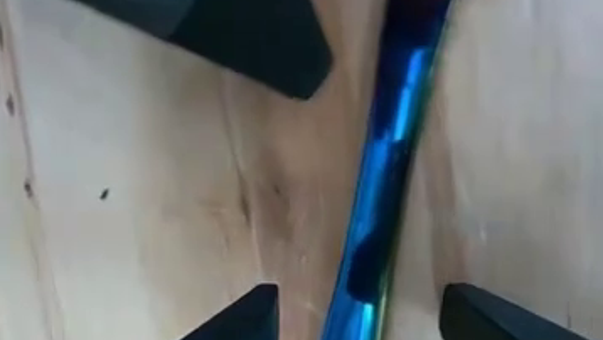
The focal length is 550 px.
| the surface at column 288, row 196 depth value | 124 mm. |
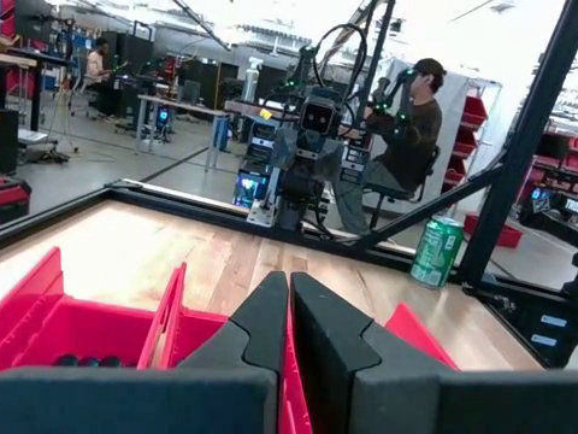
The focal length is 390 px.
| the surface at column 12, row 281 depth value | 420 mm. |
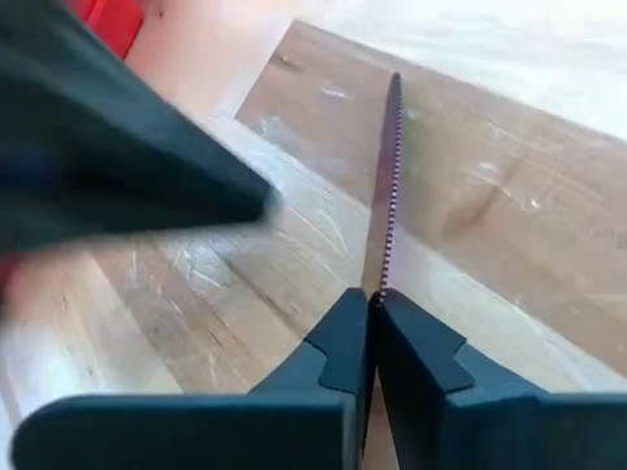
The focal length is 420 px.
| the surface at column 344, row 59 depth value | 144 mm. |
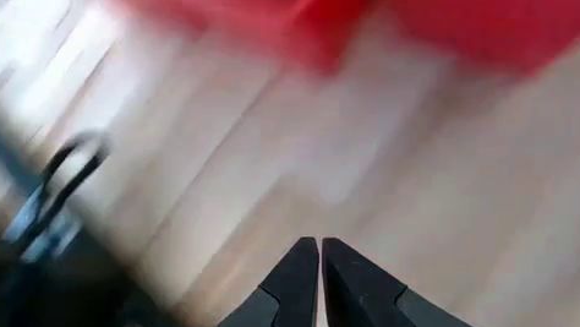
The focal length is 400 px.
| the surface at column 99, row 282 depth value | 251 mm. |
